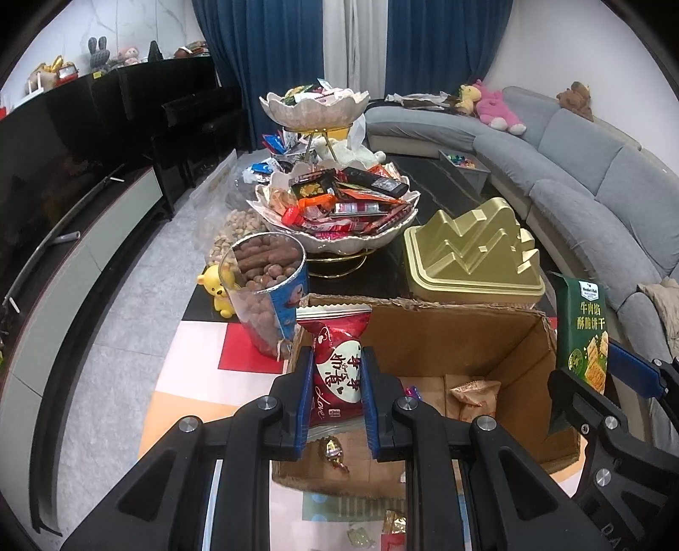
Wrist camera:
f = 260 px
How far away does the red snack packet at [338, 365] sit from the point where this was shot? 4.2 inches
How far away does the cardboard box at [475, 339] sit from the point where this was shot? 9.2 inches
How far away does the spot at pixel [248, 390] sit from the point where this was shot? 12.1 inches
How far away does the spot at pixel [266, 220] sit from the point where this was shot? 13.7 inches
